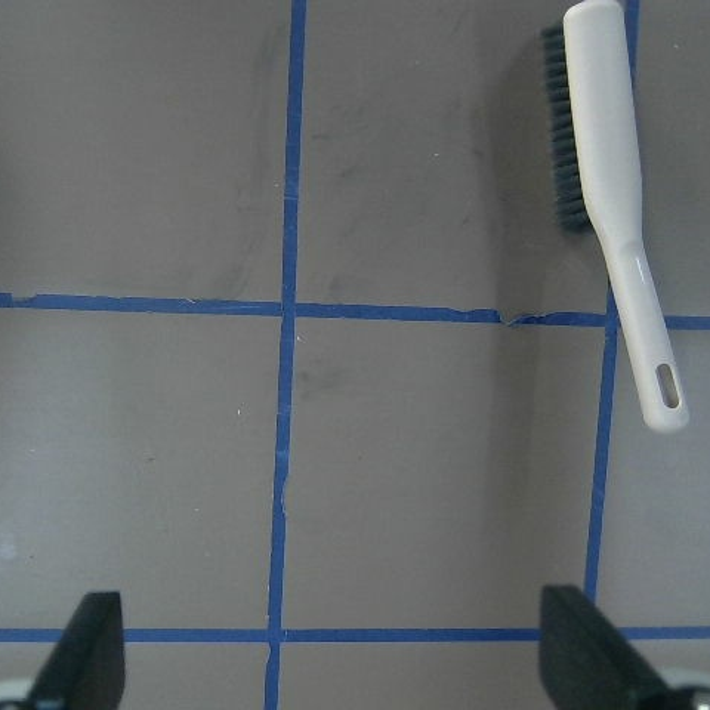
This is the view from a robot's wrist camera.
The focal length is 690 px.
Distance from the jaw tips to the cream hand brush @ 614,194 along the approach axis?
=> Approximately 11.4 inches.
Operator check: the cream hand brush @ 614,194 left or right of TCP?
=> For the cream hand brush @ 614,194, it's right.
